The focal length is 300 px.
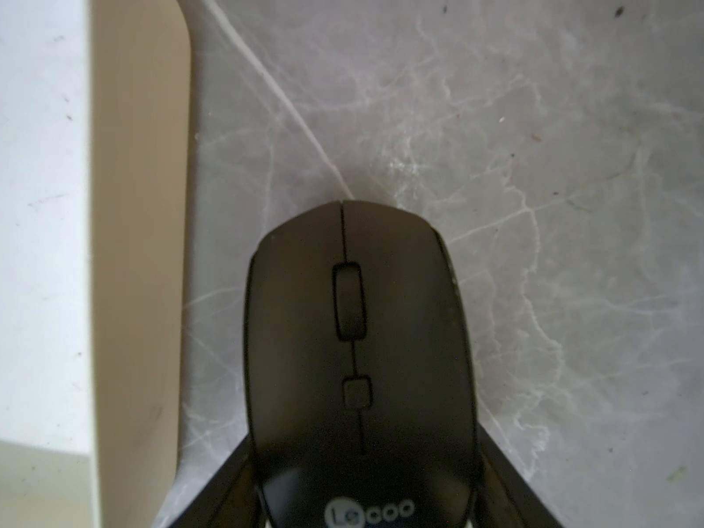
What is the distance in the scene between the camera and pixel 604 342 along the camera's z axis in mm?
100

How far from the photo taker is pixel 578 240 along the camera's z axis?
0.094 m

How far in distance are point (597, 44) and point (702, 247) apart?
0.230ft

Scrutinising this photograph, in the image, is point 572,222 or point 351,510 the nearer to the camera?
point 351,510

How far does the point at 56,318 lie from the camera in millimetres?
101

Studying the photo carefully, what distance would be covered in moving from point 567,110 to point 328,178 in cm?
7.4

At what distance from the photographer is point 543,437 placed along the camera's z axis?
0.349ft

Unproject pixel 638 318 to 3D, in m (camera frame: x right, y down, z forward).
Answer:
(0.097, 0.017, 0.098)

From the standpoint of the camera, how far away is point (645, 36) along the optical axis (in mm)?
84

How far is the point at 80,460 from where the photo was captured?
0.112 metres

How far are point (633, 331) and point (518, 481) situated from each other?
6.9 cm

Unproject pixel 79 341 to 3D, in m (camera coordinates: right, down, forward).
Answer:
(-0.092, 0.024, 0.102)

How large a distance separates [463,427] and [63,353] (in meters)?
0.130

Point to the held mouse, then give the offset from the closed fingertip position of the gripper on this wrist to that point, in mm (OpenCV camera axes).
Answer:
[357,320], offset (-1, -38, -23)

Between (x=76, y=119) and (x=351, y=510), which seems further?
(x=76, y=119)

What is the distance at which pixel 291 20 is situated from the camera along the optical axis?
0.086 m

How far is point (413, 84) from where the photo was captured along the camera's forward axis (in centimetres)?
8.8
